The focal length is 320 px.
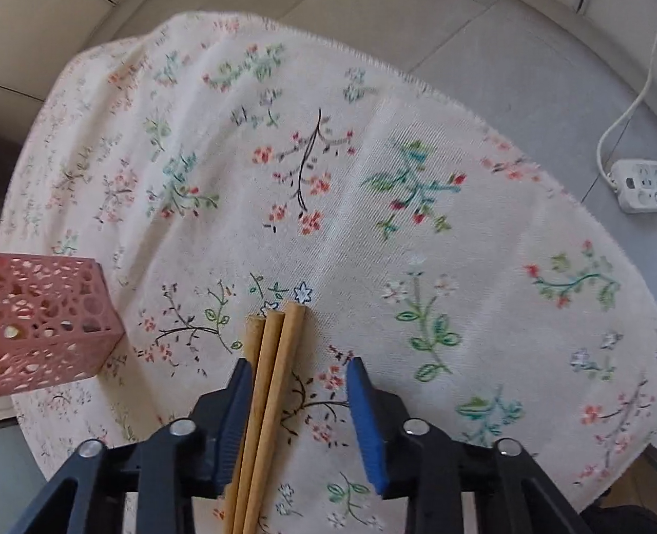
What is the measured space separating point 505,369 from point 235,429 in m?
0.105

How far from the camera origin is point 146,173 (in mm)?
178

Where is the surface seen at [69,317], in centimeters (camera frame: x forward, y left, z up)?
(14.3, 15.7, -2.8)

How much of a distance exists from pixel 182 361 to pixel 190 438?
104mm

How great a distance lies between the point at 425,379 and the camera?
12.2 cm

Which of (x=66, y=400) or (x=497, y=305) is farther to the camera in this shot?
(x=66, y=400)

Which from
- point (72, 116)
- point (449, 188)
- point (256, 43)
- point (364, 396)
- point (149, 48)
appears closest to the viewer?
point (364, 396)

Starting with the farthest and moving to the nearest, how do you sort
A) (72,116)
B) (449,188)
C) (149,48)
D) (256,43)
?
(72,116) > (149,48) > (256,43) > (449,188)

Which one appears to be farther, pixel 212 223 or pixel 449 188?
pixel 212 223

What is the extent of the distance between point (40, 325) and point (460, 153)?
0.231 meters

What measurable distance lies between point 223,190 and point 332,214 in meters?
0.061

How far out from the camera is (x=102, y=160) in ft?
0.657

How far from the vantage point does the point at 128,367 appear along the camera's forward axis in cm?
17.5

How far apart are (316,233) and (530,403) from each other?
12.2 centimetres

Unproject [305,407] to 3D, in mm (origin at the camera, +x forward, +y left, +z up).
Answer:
(138, 10, -66)

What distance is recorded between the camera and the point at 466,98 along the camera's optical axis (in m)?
0.372

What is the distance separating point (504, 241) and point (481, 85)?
38.8 centimetres

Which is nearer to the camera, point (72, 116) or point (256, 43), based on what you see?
point (256, 43)

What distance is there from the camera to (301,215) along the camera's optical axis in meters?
0.142

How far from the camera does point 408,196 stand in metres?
0.127

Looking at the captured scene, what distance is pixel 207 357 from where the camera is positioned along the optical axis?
6.12 inches

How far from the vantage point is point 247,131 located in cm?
15.3

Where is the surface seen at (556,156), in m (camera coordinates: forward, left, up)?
(0.331, -0.315, 0.156)
